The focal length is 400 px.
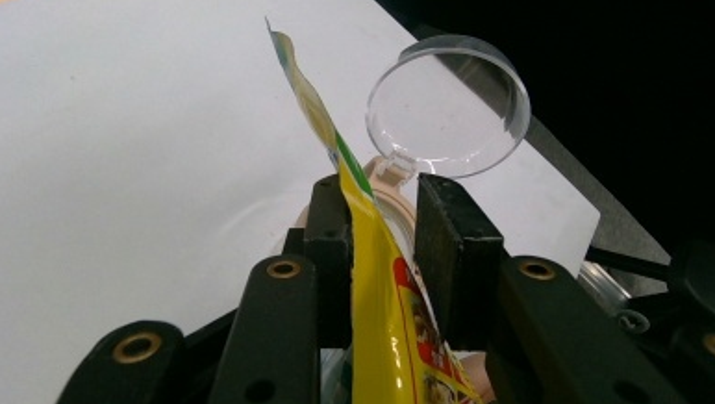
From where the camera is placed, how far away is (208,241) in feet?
0.907

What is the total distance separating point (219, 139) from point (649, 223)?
56.39 inches

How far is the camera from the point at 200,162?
0.969ft

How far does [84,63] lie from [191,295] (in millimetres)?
190

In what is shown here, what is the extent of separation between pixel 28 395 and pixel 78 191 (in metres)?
0.120

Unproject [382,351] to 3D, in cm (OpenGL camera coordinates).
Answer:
(0.5, -2.9, -7.9)

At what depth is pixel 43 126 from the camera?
0.259 meters

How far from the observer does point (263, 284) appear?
0.070 m

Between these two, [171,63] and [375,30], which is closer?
[171,63]

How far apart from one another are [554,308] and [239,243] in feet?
0.814

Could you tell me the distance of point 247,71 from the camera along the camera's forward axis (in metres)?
0.342

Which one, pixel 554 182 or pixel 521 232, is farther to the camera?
pixel 554 182

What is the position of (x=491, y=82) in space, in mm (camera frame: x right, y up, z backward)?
(63, 56, -190)

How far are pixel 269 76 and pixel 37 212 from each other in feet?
0.658

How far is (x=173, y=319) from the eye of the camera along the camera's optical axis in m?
0.249

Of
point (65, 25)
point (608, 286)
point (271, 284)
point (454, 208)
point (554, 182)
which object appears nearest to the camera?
point (271, 284)

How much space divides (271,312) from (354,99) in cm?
33.7

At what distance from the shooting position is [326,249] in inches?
3.19

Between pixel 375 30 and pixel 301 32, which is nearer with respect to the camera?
pixel 301 32

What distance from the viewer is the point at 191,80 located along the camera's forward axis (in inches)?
12.51

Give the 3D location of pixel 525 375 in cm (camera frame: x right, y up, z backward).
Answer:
(3.0, -3.1, -7.2)

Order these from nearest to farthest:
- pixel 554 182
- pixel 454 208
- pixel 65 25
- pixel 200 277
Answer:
pixel 454 208 → pixel 200 277 → pixel 65 25 → pixel 554 182

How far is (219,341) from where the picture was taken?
7.1cm
